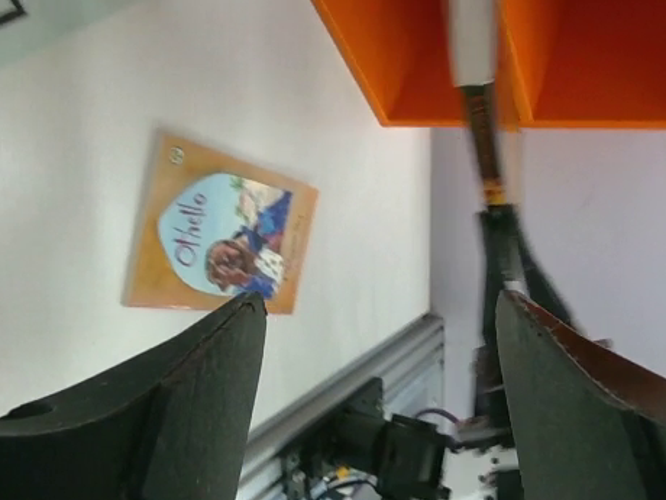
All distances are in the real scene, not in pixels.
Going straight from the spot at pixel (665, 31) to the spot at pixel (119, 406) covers 66.4 centimetres.
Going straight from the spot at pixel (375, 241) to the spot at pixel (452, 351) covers 31.3 centimetres.
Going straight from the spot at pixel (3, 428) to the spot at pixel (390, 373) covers 73.6 centimetres.
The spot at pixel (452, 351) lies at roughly 92.5 centimetres from the camera.
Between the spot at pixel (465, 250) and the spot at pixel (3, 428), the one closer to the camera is the spot at pixel (3, 428).
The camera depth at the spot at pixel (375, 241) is 71.0 centimetres.
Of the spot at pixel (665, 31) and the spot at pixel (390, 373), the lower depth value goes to the spot at pixel (665, 31).
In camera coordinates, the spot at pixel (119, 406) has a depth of 7.9 centimetres.
